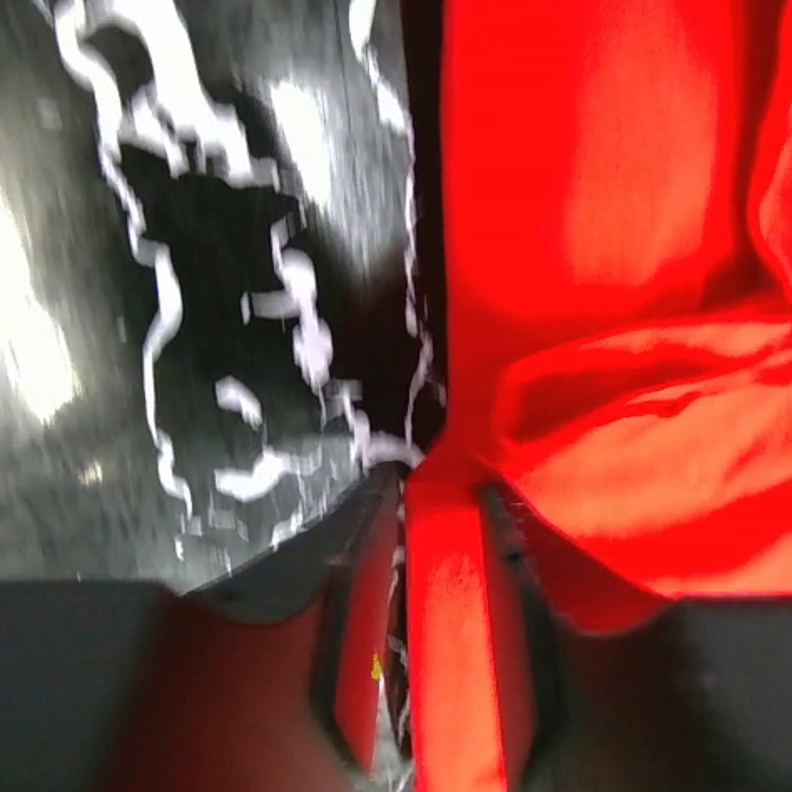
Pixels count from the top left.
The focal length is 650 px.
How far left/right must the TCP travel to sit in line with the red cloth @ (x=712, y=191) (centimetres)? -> 6.1 cm right
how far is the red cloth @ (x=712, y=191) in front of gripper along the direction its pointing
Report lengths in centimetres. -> Around 4.7 cm
